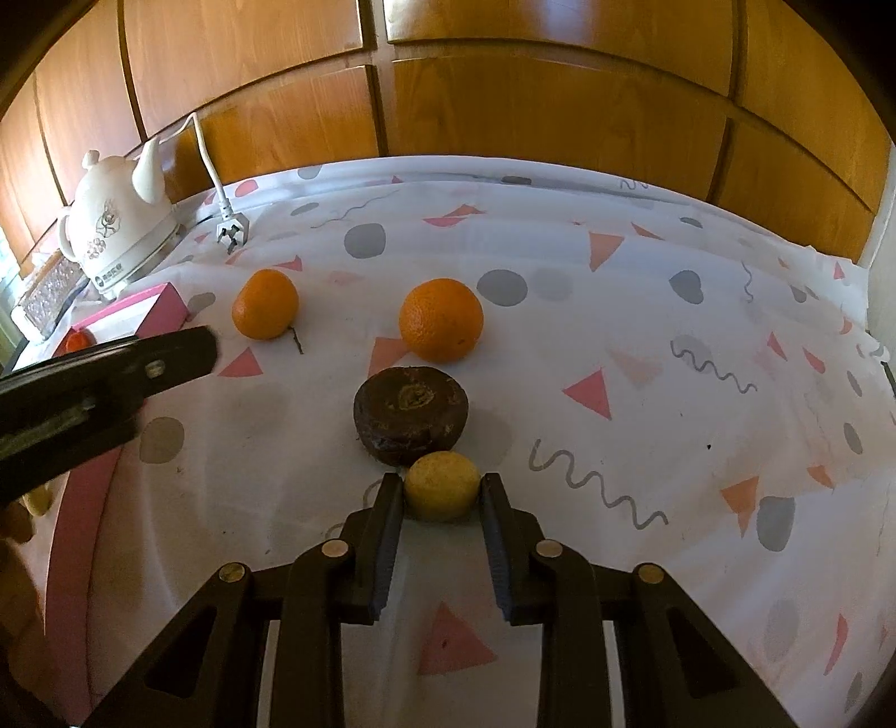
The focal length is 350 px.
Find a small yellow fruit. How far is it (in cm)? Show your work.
Pixel: (442, 486)
Endpoints: (404, 489), (479, 484)
Apparent span = sqrt((479 - 404)^2 + (489 - 484)^2) = 75 px
Actual span ≈ 2.5 cm
Depth = focal length * actual span / apparent span = 350 * 2.5 / 75 = 11.7 cm
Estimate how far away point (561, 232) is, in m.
0.20
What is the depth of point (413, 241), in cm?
21.3
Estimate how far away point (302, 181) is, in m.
0.30
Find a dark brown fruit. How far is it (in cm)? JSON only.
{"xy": [411, 411], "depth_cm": 12.5}
